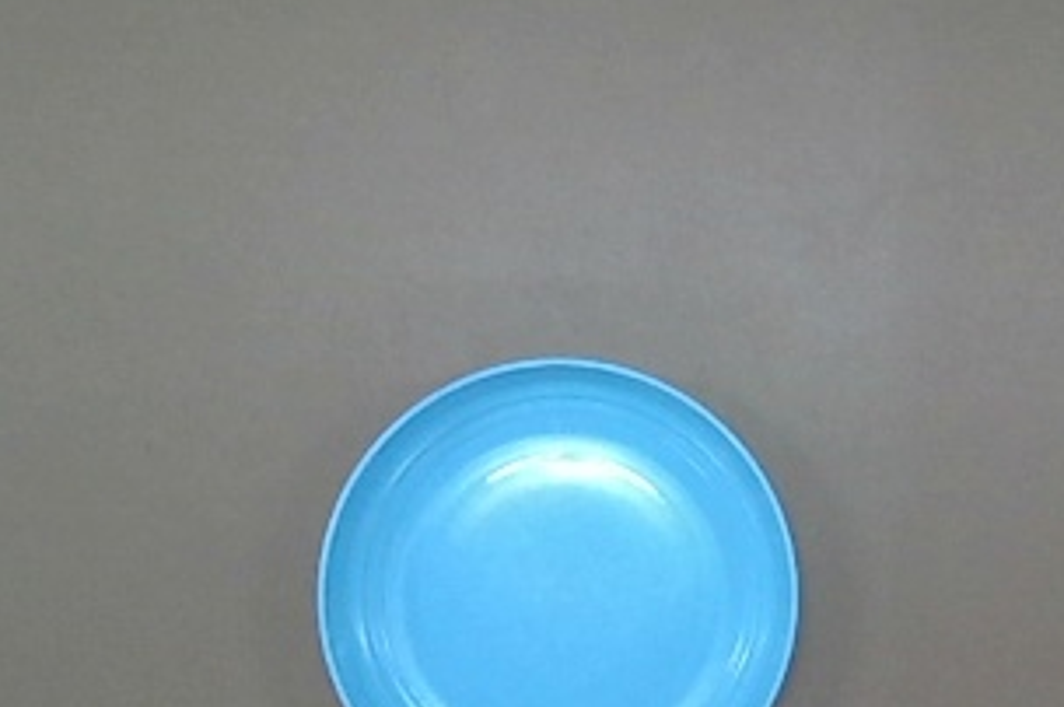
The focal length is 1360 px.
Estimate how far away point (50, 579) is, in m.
0.573
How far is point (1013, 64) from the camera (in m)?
0.588
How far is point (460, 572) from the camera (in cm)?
57.3
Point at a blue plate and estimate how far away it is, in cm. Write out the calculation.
Position in the image: (561, 575)
Edge pixels: (320, 598), (796, 598)
Size in pixels = 796 − 320 = 476 px
True size ≈ 19.7 cm
Distance = focal length × true size ÷ size in pixels = 1360 × 19.7 ÷ 476 = 56.3 cm
